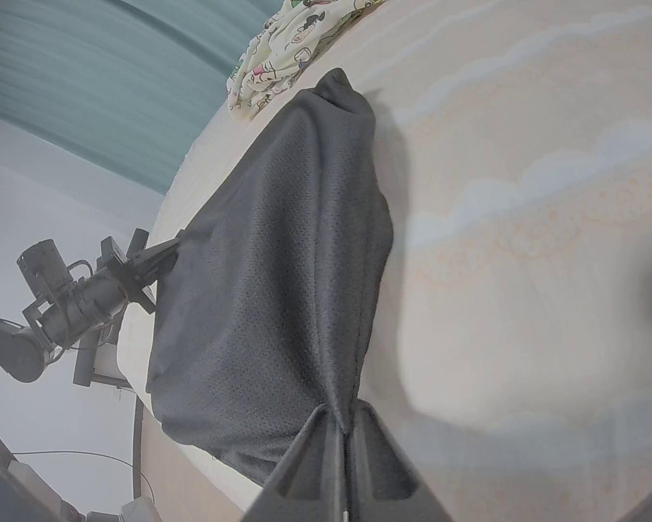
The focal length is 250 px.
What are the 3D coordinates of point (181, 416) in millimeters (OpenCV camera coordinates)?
(-91, 95, 124)

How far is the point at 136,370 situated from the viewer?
1.520ft

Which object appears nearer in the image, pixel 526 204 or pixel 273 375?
pixel 526 204

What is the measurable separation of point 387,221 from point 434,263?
0.03m

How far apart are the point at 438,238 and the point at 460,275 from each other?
0.65 inches

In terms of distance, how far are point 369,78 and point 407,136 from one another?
9.2 cm

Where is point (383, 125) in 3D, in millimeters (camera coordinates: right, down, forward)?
(32, -78, 130)

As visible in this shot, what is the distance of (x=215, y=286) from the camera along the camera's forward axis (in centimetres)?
15.4

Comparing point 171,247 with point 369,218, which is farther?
point 171,247

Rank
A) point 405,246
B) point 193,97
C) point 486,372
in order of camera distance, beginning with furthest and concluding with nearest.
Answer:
1. point 193,97
2. point 405,246
3. point 486,372

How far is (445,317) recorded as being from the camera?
0.235ft

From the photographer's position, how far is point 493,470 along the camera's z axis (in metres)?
0.04

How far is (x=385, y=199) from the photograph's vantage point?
10.8cm

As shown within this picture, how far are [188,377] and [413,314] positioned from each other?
0.14 metres

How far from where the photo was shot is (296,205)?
0.377 ft

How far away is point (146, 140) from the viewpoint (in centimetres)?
179.8

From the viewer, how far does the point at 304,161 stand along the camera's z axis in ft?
0.39

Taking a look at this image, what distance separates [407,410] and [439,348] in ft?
0.07

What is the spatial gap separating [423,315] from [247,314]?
0.242 ft

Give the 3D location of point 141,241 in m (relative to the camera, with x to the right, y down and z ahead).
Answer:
(-1.901, -0.223, 2.210)

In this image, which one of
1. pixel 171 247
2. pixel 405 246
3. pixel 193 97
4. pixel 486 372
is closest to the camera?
pixel 486 372

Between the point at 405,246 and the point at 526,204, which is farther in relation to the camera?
the point at 405,246

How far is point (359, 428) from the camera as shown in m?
0.07
